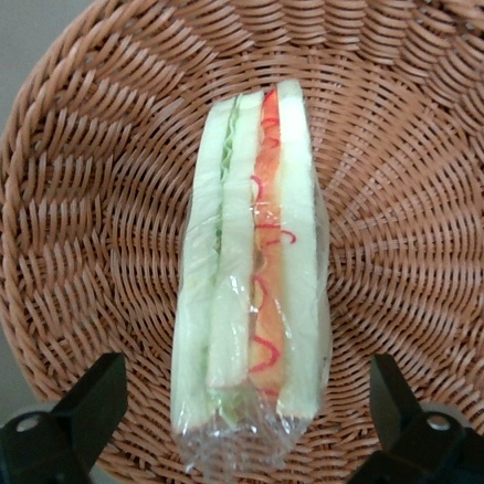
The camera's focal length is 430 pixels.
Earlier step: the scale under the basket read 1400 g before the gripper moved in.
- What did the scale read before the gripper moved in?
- The scale read 1400 g.
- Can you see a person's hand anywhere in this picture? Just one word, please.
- No
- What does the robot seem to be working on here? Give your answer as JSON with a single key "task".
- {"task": "picking up or placing a wrapped sandwich in a wicker basket"}
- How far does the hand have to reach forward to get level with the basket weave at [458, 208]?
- 0.073 m
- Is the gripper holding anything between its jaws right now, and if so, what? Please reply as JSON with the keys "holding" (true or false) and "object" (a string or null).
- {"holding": false, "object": null}
